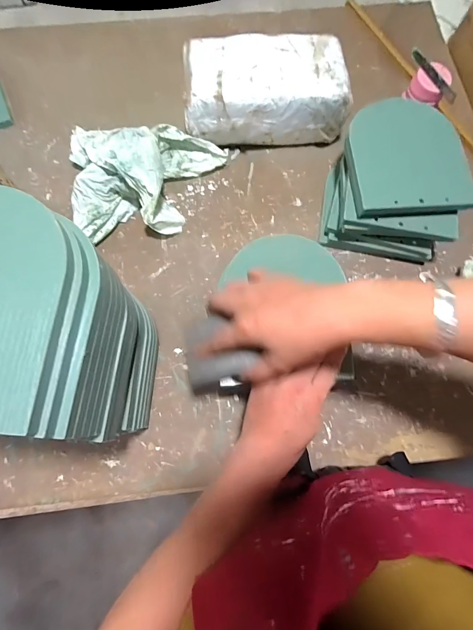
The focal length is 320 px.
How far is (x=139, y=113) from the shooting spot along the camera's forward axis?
0.58 metres

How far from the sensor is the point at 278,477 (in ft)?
0.97

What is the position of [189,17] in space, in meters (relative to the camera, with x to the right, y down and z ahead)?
(-0.090, -0.570, 0.614)

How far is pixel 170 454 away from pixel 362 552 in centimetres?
28.7

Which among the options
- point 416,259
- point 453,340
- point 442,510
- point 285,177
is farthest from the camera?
point 285,177

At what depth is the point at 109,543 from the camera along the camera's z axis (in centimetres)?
121.4

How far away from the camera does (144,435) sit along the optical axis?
0.41 m

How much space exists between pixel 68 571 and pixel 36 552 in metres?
0.14

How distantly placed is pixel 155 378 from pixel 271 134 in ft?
1.35

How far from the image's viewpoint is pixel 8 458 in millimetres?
405

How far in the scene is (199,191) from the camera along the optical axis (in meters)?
0.52

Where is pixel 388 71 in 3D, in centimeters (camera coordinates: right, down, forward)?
(28.2, -45.3, 59.4)

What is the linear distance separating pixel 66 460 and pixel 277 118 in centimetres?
55.4

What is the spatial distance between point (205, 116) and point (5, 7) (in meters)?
0.55

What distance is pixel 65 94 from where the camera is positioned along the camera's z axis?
1.882 feet

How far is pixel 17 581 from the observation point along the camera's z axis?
46.31 inches

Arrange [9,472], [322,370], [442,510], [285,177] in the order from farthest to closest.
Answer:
1. [285,177]
2. [9,472]
3. [322,370]
4. [442,510]

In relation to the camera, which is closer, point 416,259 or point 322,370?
point 322,370

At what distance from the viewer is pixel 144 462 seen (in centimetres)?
40.1

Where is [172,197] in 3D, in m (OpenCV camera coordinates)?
(-0.102, -0.188, 0.513)

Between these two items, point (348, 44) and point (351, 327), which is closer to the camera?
point (351, 327)

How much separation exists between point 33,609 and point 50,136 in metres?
1.56
